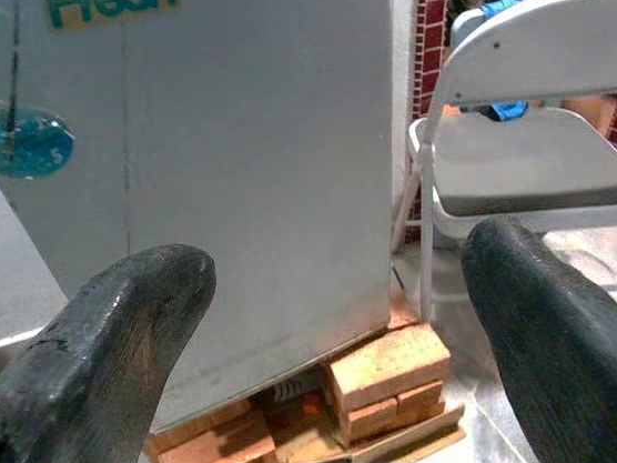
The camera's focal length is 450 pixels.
[request] what depth is the point at x=234, y=62 at
Answer in inches.
[reply] About 17.4 inches
[request] Work out how far the point at x=111, y=230 is from the camera's viewpoint. Answer in inches.
[reply] About 18.6 inches
[request] which one closer to camera, the point at x=473, y=460 or the point at x=73, y=51?
[reply] The point at x=73, y=51
[request] Tell me the distance from the viewpoint to the point at x=521, y=193. Answer in inches.
[reply] About 31.0 inches
